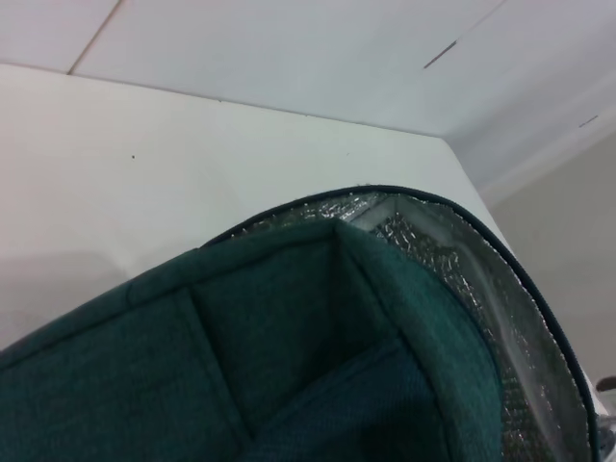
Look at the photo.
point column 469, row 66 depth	700 millimeters
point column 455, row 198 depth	837 millimeters
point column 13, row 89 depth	367 millimeters
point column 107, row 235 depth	366 millimeters
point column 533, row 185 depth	1513 millimeters
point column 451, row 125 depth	870 millimeters
